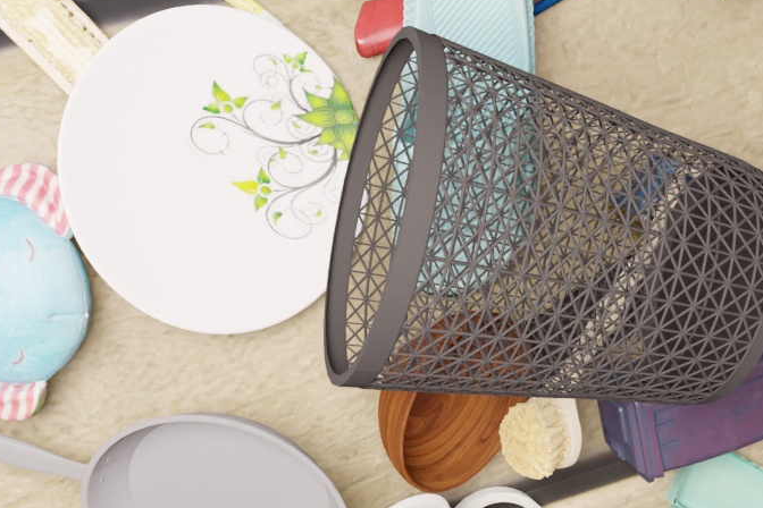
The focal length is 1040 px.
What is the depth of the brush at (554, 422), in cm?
80.1
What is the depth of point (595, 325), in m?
0.852
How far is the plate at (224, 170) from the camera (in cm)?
75.4
